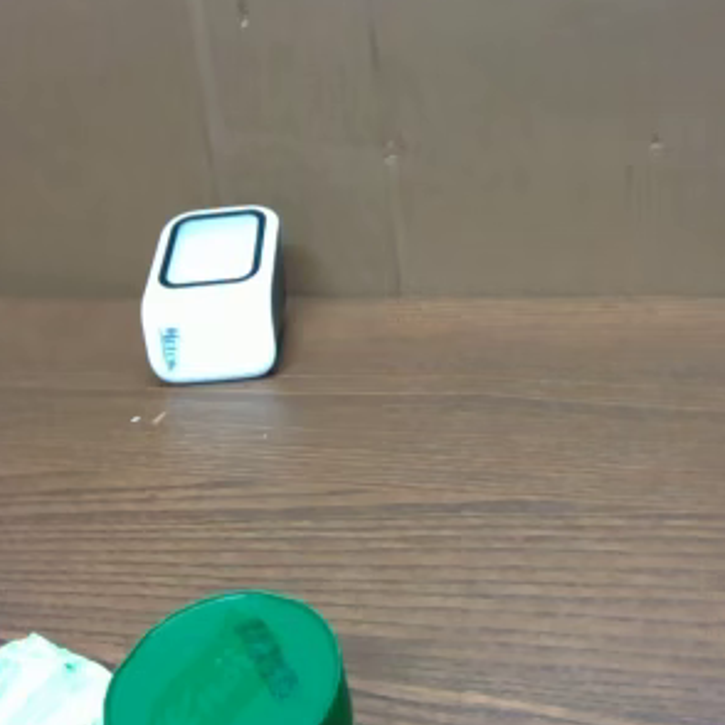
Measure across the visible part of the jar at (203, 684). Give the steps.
True span ≈ 6.6 cm
Endpoints: (109, 684), (346, 684)
Span in pixels = 346 - 109 = 237 px
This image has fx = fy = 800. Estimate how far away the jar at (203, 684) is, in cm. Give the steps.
Depth = focal length · true span / span in pixels = 800 · 6.6 / 237 = 22.3 cm
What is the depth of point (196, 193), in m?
0.672
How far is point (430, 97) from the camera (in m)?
0.584
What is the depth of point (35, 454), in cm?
49.4
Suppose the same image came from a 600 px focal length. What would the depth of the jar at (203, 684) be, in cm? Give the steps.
Depth = focal length · true span / span in pixels = 600 · 6.6 / 237 = 16.7 cm
